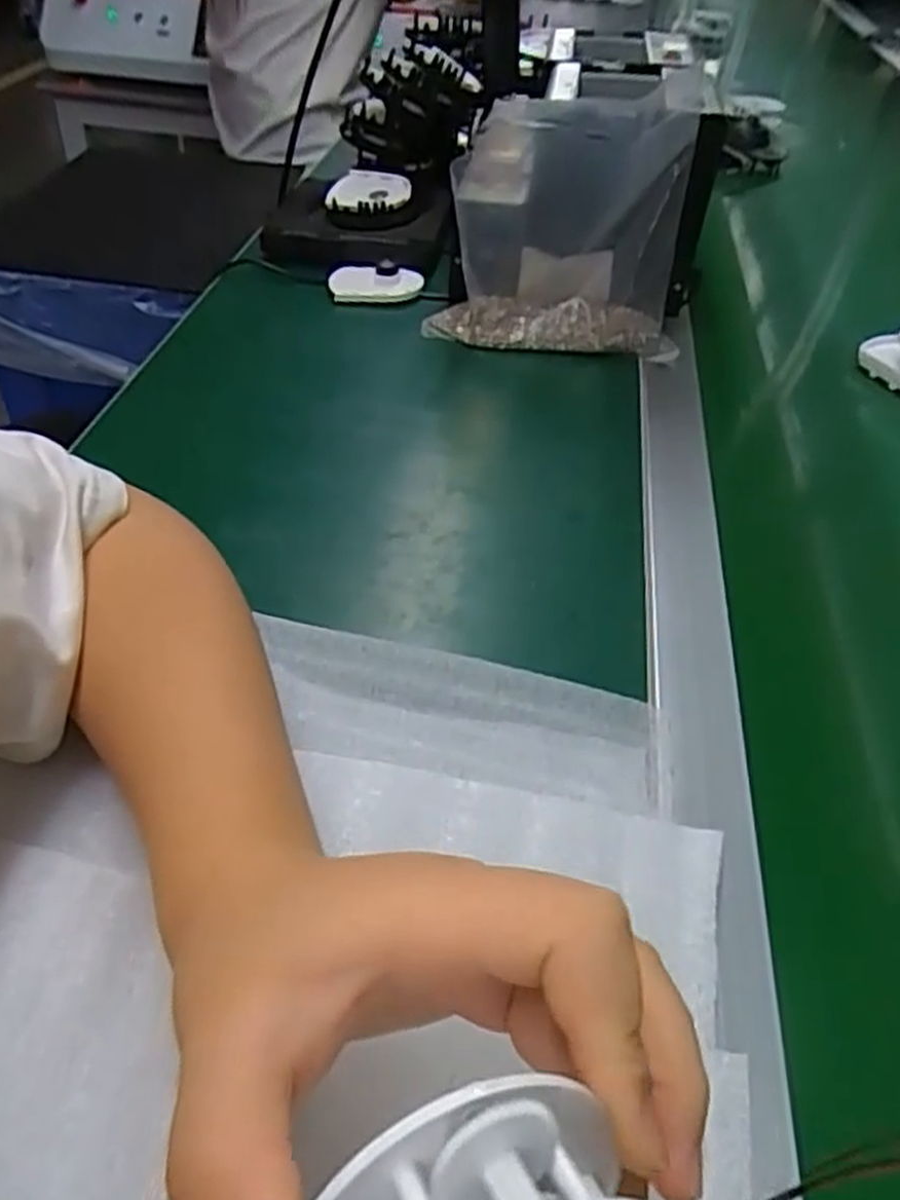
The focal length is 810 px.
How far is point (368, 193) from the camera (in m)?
0.742
